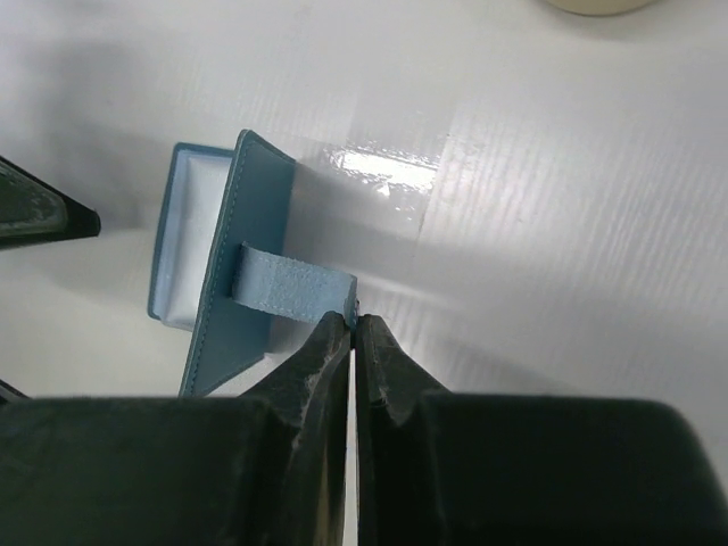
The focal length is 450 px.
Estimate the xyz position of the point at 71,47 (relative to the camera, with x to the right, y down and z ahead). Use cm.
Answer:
(-19.1, -14.6, 29.0)

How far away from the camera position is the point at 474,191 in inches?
7.74

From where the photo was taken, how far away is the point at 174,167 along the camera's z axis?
241 mm

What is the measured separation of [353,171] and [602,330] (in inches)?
5.13

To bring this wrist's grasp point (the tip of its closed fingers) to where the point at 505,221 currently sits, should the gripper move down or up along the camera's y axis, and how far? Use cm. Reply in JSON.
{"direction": "up", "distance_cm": 3.9}

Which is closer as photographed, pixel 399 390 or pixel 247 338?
pixel 399 390

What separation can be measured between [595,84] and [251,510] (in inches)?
7.94

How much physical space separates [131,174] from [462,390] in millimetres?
229

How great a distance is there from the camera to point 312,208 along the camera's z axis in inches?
8.90

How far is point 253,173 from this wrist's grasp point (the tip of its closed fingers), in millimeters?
73

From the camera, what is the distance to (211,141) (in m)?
0.249

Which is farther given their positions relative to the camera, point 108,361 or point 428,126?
point 108,361

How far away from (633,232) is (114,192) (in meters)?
0.283

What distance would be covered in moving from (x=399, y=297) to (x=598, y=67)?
0.126 meters

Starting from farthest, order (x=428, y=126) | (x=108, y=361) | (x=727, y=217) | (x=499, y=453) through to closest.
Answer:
1. (x=108, y=361)
2. (x=428, y=126)
3. (x=727, y=217)
4. (x=499, y=453)

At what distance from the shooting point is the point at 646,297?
173mm

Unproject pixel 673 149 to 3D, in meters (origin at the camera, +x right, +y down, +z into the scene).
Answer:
(0.120, -0.046, 0.169)

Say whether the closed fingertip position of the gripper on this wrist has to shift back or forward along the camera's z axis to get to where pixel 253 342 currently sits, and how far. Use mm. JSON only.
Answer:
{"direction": "forward", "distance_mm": 61}

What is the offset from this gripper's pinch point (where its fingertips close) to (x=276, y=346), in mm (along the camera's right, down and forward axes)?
(-41, 21, 83)

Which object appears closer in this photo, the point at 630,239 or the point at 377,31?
the point at 630,239

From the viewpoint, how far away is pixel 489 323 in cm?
19.4

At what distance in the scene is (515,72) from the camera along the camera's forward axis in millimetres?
190

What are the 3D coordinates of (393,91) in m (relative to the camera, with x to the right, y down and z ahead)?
(0.015, -0.084, 0.210)

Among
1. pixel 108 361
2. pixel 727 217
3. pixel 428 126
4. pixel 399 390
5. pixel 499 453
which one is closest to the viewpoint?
pixel 499 453

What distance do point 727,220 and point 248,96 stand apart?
224mm

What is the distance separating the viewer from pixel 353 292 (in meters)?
0.145

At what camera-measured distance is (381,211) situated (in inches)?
8.37
